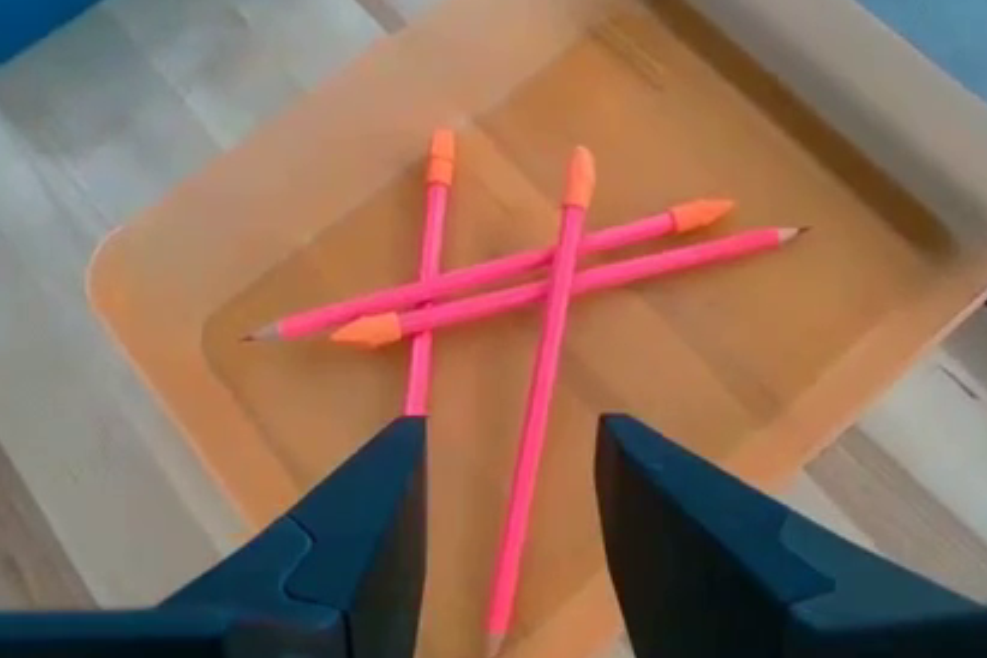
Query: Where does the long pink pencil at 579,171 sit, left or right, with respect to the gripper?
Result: Should be right.
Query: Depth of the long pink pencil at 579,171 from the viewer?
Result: 31.1 cm, roughly.
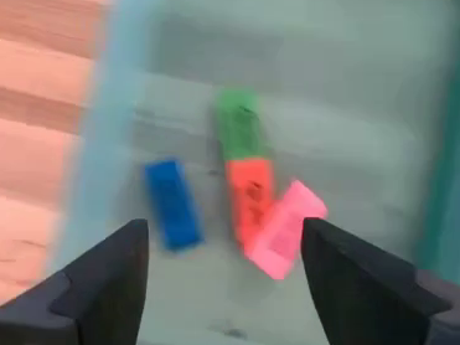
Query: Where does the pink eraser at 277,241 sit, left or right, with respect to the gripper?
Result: Should be right.
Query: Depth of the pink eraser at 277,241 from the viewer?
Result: 21.4 cm, roughly.
